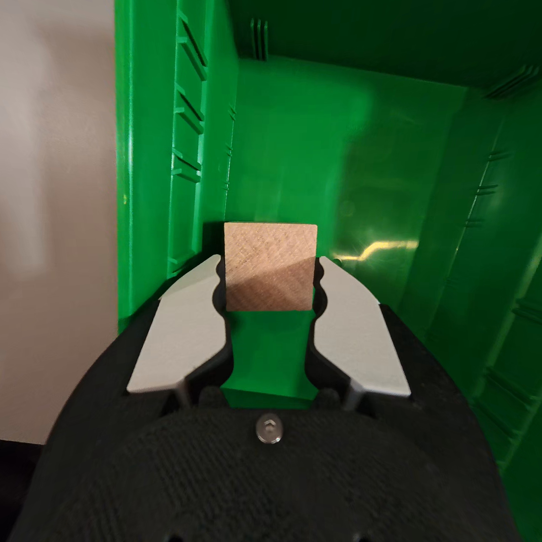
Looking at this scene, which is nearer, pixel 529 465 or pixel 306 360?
pixel 306 360

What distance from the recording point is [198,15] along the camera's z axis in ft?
0.317

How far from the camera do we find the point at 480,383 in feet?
0.494

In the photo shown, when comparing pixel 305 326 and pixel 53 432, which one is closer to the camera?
pixel 53 432

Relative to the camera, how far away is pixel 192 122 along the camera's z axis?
0.103 m

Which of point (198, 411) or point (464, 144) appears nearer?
point (198, 411)

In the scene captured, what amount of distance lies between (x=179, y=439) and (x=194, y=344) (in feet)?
0.096

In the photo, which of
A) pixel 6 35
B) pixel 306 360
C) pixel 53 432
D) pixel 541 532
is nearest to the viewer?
pixel 53 432

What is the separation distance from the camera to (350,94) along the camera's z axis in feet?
0.504

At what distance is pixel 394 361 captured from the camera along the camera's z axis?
0.070 metres

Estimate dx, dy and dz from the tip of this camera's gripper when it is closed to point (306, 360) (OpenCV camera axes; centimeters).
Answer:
(1.3, 3.8, -6.6)

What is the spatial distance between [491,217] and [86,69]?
0.292m

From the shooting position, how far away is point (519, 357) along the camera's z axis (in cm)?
13.1

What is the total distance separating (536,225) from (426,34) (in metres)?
0.122

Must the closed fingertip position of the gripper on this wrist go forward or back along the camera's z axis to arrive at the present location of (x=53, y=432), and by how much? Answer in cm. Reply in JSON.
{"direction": "back", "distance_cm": 9.3}

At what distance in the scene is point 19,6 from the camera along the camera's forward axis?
0.476ft

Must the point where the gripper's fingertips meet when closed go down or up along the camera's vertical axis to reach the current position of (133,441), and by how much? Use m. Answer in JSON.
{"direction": "down", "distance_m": 0.043}

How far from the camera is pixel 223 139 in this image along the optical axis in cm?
14.5

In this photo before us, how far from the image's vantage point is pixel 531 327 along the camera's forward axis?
12.7 centimetres

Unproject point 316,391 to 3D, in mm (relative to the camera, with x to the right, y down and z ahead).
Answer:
(41, 111, 209)

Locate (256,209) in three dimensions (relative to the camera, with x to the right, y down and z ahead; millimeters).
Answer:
(-11, -46, 172)

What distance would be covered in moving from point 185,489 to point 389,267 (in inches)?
7.21

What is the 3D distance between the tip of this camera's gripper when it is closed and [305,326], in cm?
7.9

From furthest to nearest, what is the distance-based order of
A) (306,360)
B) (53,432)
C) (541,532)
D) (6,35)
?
(6,35), (541,532), (306,360), (53,432)

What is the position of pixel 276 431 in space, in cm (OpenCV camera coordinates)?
(0.1, 3.7, 5.2)

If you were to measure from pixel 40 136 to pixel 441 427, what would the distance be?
0.270 meters

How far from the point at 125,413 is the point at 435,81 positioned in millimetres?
236
